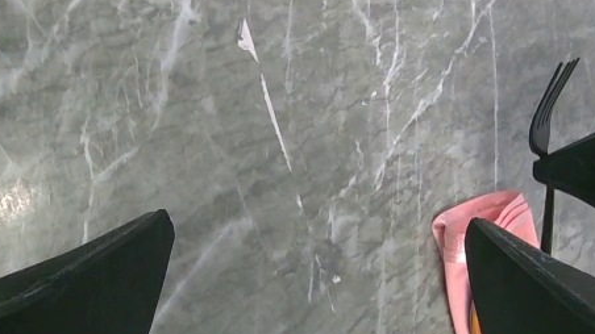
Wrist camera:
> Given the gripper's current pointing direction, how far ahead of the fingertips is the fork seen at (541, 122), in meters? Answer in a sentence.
Counting only the direction the gripper points, the fork seen at (541, 122) is ahead of the jaw tips by 0.147 m.
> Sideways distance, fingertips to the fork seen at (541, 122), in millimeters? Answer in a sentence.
The arm's lateral step to align the jaws with the fork seen at (541, 122) is 133 mm right.
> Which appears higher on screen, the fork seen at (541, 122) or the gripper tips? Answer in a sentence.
The fork seen at (541, 122) is higher in the frame.
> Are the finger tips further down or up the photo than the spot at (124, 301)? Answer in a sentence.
The finger tips are further up in the photo.
